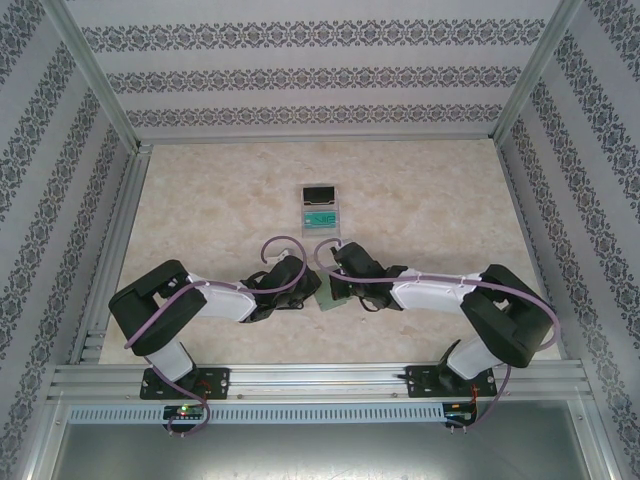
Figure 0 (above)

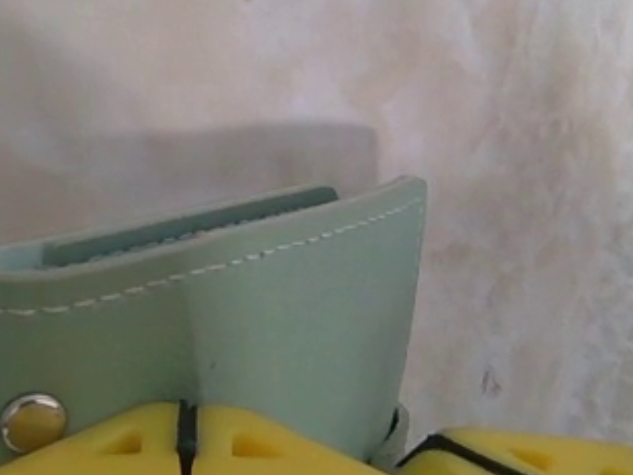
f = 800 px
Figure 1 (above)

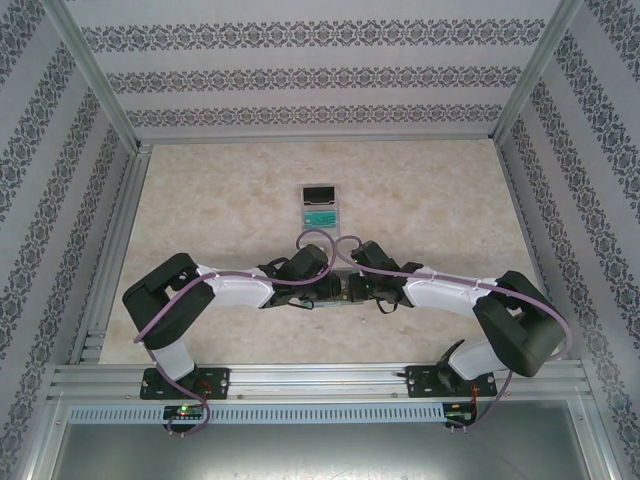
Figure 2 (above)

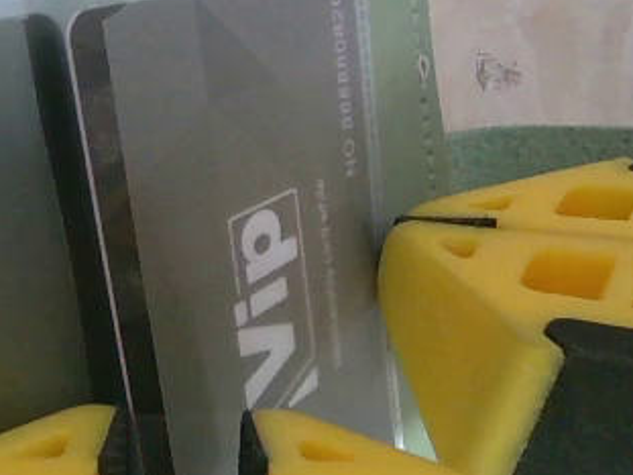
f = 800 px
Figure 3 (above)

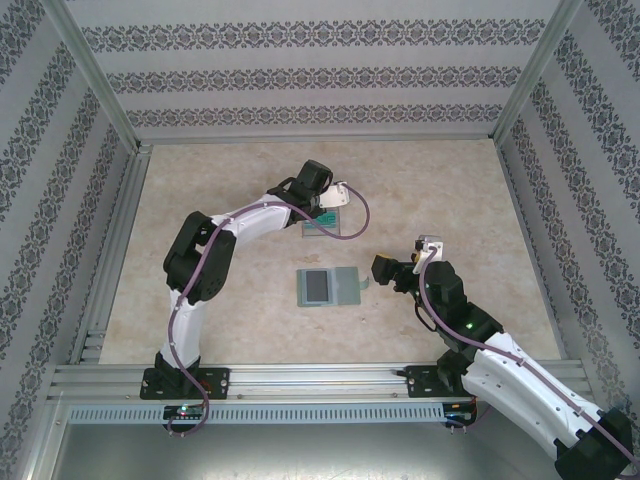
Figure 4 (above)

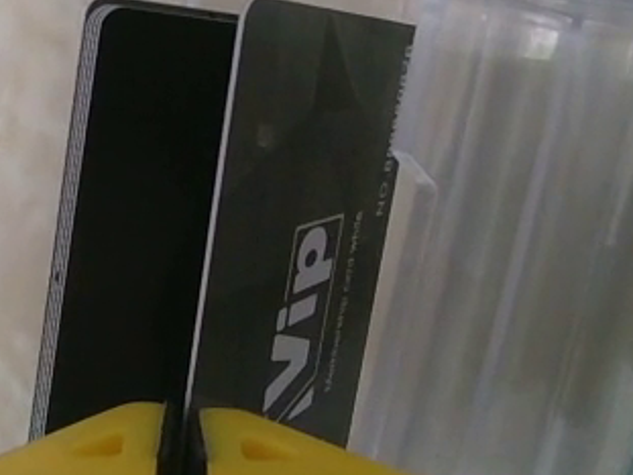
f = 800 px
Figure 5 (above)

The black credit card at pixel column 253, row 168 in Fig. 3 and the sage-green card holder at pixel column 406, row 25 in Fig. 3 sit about 4.3cm from each other.
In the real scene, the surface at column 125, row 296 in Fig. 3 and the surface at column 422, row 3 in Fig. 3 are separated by 7.5cm, point to point.
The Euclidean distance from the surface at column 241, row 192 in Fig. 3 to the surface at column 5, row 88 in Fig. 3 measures 3.5cm.
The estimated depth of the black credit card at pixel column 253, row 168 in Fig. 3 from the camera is 10.5cm.
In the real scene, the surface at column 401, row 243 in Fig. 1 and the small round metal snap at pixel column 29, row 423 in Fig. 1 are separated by 6.7cm, point to point.
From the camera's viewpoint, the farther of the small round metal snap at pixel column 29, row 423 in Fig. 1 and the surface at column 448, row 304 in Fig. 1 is the surface at column 448, row 304 in Fig. 1.
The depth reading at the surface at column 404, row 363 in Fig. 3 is 12.8cm.
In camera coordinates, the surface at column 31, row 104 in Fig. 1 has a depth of 8.4cm.
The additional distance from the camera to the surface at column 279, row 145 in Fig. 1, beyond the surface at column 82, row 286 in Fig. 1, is 4.4cm.
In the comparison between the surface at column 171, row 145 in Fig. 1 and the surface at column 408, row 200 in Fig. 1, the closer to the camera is the surface at column 171, row 145 in Fig. 1.
